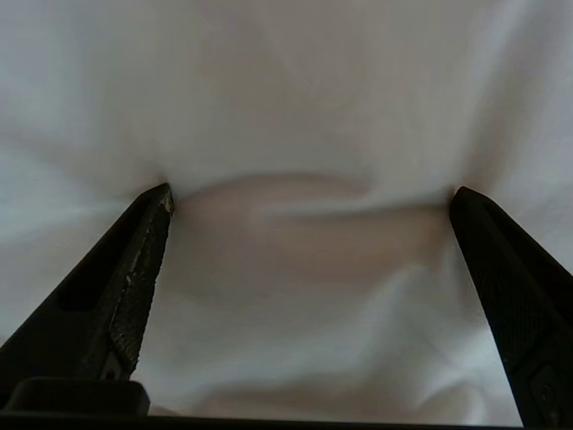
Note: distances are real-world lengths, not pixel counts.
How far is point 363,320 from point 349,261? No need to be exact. 2 cm
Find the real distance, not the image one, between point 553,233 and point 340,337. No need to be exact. 8 cm
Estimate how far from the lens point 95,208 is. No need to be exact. 13 cm
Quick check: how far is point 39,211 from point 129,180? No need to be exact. 4 cm
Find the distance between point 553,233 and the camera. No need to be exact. 12 cm
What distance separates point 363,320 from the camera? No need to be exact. 13 cm
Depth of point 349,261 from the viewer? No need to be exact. 13 cm
